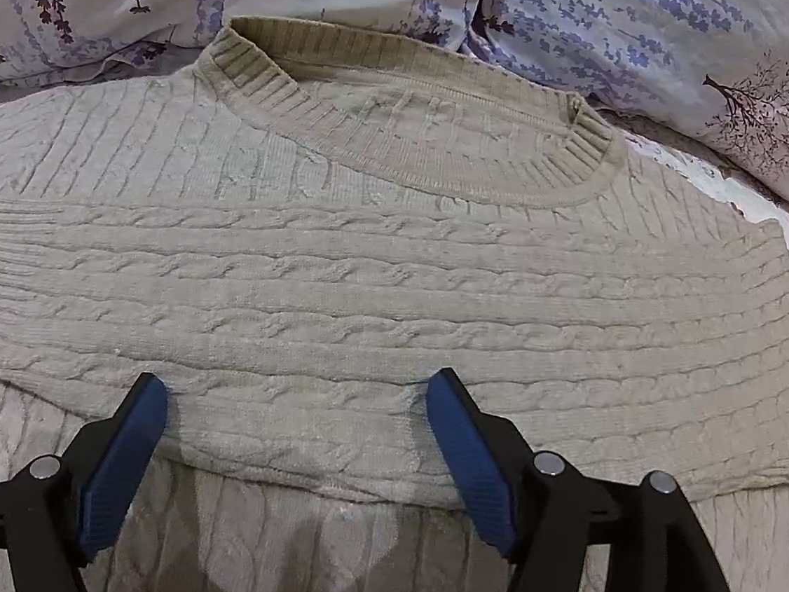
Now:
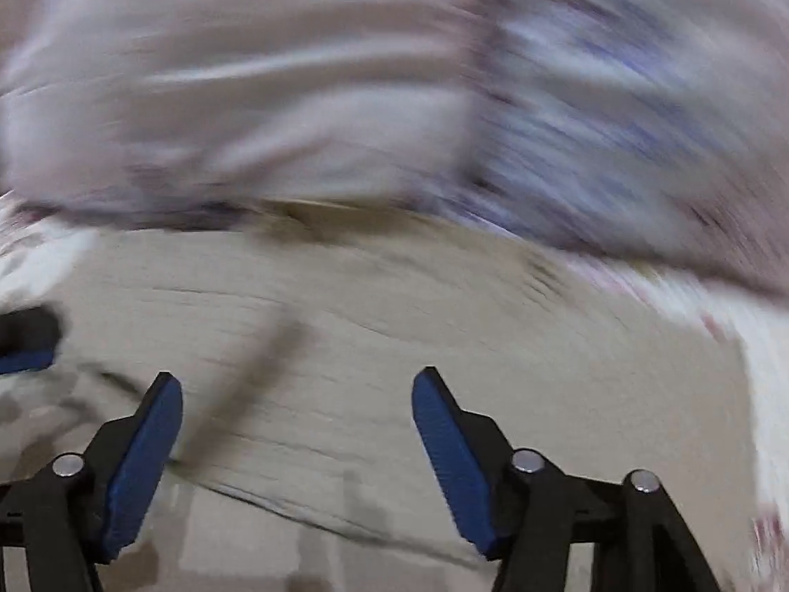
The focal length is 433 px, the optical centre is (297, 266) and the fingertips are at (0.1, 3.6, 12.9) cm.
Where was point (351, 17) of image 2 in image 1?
out of view
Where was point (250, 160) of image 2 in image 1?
out of view
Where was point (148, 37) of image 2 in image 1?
out of view
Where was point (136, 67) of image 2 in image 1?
out of view
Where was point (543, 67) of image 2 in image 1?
out of view
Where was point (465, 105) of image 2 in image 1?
out of view
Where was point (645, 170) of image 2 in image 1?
[678, 35]
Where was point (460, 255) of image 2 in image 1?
[488, 101]
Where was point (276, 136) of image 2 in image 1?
out of view
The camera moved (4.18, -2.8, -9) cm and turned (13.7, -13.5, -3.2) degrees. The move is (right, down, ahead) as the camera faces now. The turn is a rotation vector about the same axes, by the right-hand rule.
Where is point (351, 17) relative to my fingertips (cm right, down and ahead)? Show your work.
Match in image 1: out of view, so can't triangulate
Depth ≈ 24.0 cm
Right of the camera ≈ 3.4 cm
Down from the camera ≈ -15.8 cm
From the fingertips = (right, down, depth) - fingertips = (3.4, -15.8, 24.0) - (0.1, 3.6, 12.9) = (3.3, -19.4, 11.1) cm
Between the fingers? no
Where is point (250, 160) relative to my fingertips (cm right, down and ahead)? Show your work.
Match in image 1: out of view, so can't triangulate
Depth ≈ 30.0 cm
Right of the camera ≈ -3.3 cm
Down from the camera ≈ -7.5 cm
From the fingertips = (right, down, depth) - fingertips = (-3.3, -7.5, 30.0) - (0.1, 3.6, 12.9) = (-3.4, -11.1, 17.1) cm
Between the fingers? no
